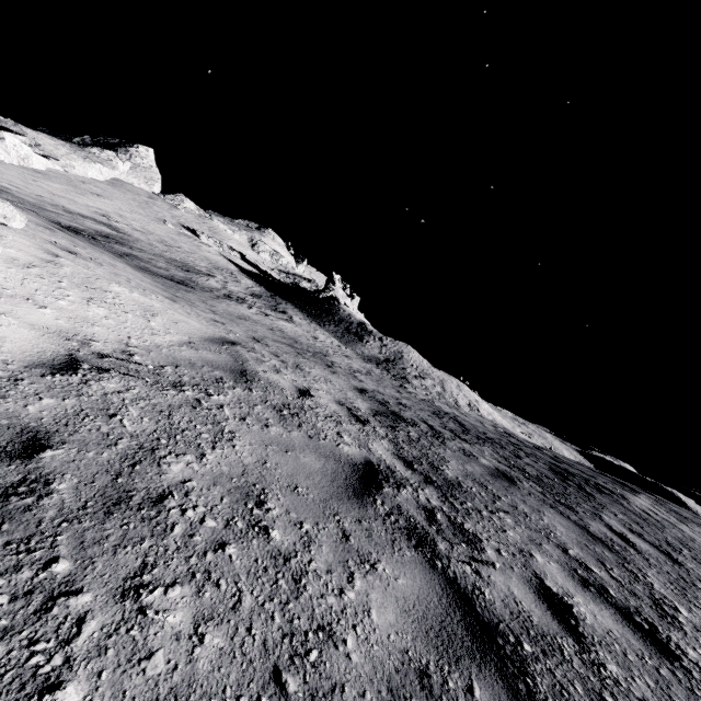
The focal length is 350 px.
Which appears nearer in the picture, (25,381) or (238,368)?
(25,381)

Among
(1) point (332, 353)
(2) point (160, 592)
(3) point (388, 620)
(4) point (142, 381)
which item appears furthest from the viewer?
(1) point (332, 353)

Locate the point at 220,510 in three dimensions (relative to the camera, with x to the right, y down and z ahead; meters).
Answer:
(-0.85, 1.05, 2.30)

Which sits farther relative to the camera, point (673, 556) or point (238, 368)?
point (673, 556)

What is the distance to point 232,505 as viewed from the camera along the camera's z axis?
94.4 inches

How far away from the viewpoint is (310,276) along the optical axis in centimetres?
6438

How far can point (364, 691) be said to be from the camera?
160 cm

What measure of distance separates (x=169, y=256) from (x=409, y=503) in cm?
2520

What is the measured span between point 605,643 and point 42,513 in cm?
397

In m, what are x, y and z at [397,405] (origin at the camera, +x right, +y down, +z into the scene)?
(1.28, 1.52, 9.63)

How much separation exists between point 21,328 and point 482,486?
235 inches

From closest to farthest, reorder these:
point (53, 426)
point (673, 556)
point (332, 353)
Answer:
point (53, 426) → point (673, 556) → point (332, 353)

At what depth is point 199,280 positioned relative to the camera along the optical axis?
2119 cm

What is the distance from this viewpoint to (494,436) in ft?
41.5

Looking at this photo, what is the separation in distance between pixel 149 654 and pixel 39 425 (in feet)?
5.65

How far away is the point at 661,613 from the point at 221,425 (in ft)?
16.3

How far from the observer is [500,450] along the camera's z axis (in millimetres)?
9945

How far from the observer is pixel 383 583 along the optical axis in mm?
2324

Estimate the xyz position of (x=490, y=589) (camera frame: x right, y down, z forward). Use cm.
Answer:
(111, 190, 278)

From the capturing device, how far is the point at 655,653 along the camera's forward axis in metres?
2.93

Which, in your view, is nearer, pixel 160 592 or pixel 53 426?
pixel 160 592

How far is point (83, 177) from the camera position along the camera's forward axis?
29.8 m

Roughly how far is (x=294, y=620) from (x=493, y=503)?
387 centimetres
